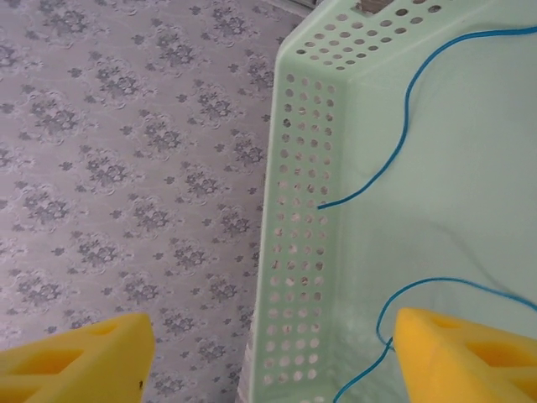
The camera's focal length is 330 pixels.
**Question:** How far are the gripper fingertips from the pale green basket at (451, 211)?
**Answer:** 17.8 cm

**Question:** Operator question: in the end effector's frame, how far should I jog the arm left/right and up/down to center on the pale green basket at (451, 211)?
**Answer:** right by 12.2 cm and down by 2.8 cm

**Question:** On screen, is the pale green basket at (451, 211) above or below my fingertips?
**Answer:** above

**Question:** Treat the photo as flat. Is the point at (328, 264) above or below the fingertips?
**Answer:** above

